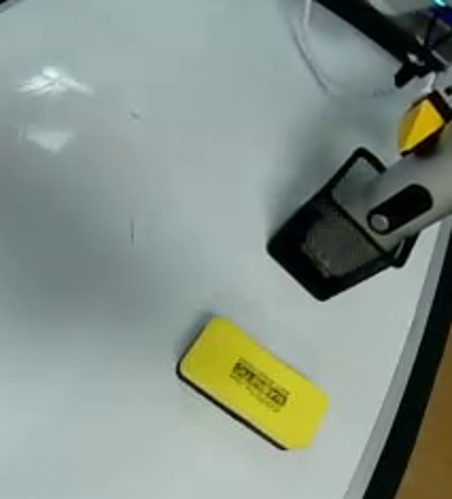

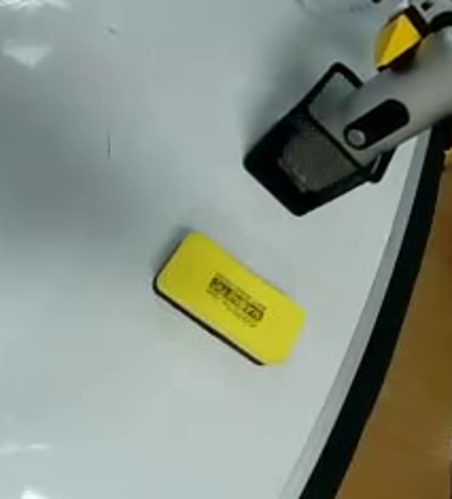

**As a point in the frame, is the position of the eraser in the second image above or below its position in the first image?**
Above.

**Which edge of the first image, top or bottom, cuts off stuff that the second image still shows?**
Bottom.

